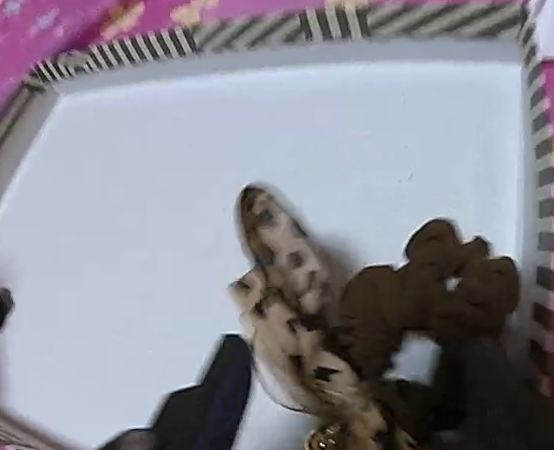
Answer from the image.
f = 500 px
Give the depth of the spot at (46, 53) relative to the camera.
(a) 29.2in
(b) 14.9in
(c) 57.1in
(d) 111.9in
b
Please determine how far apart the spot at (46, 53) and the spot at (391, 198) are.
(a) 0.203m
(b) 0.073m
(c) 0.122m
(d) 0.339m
d
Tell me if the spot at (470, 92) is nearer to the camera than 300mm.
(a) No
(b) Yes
b
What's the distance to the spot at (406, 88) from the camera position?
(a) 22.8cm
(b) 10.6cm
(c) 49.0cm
a
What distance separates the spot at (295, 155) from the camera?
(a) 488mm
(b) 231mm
b
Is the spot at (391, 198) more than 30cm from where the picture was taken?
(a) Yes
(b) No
b
